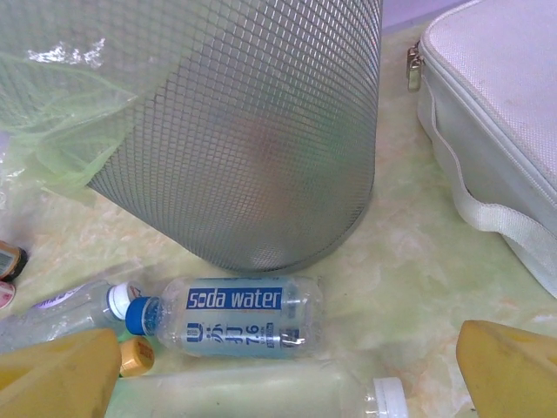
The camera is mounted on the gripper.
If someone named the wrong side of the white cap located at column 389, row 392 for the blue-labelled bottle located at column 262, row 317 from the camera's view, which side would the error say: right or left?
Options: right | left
right

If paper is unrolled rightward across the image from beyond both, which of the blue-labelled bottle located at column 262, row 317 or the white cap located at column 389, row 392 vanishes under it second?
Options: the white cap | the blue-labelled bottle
the white cap

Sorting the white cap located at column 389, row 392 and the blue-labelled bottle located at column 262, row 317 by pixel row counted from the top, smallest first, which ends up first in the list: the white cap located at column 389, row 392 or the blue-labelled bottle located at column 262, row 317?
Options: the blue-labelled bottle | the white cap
the blue-labelled bottle

